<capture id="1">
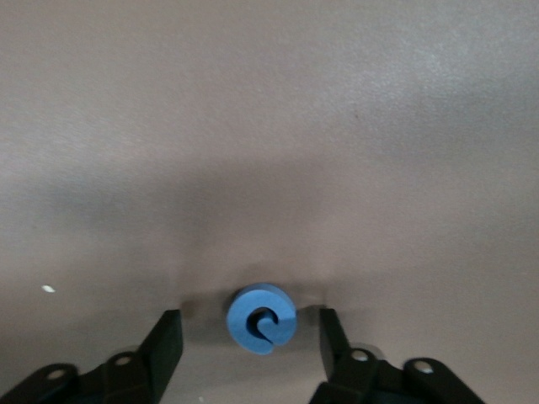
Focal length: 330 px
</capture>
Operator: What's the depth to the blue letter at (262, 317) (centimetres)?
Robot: About 15.1 centimeters
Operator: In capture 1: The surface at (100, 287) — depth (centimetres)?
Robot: About 15.9 centimeters
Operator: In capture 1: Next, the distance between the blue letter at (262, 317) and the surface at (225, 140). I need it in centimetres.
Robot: About 8.3 centimeters
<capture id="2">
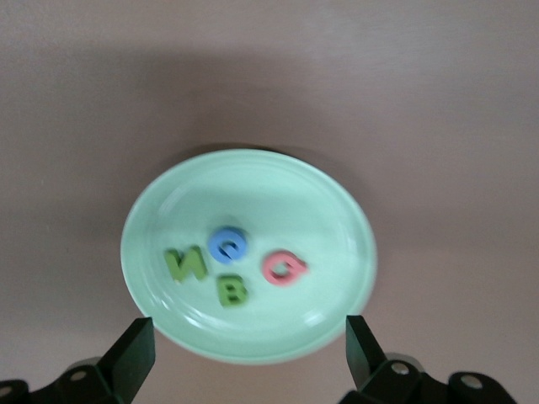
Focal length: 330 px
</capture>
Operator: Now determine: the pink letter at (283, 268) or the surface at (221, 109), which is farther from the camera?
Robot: The pink letter at (283, 268)
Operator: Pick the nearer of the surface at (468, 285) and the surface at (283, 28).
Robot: The surface at (283, 28)
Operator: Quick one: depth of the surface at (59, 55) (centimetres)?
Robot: About 22.1 centimeters
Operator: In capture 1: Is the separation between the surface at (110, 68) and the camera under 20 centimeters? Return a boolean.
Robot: True
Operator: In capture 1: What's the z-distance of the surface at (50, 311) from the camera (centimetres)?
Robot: About 16.3 centimeters
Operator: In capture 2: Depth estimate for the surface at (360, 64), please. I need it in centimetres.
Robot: About 22.1 centimeters
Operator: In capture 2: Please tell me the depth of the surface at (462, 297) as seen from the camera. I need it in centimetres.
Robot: About 29.6 centimeters
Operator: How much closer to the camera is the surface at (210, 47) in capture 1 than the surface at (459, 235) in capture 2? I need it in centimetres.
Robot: 13.4 centimeters
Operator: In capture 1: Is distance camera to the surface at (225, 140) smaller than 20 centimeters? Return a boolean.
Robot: True
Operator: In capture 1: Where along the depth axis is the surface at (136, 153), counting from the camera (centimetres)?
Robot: About 14.6 centimeters
